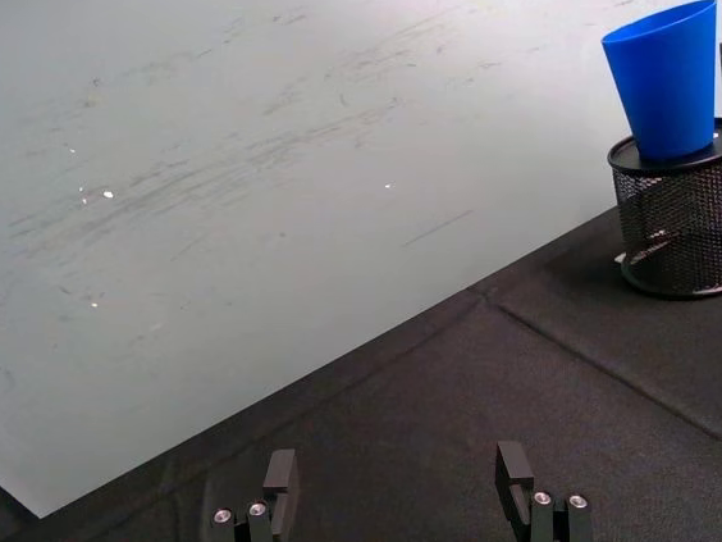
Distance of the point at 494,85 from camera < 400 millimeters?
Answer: no
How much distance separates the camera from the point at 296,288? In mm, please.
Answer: It's roughly 721 millimeters from the lens.
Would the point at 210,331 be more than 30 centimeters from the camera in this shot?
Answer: yes
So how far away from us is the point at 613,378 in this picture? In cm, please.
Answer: Roughly 30.8 centimeters from the viewpoint.
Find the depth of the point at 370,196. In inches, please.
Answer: 27.7 inches, roughly.
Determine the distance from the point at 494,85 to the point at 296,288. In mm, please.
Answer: About 401 millimeters apart.
